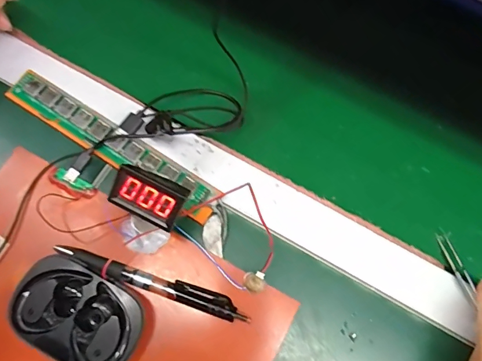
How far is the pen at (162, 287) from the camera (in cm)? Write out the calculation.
Edge pixels: (53, 248), (250, 318)
True size across the line of sight ≈ 14.8 cm
Size in pixels = √((250 - 53)² + (318 - 248)²) = 209 px
Focal length ≈ 400 px
Depth = focal length · true size / size in pixels = 400 · 14.8 / 209 = 28.3 cm
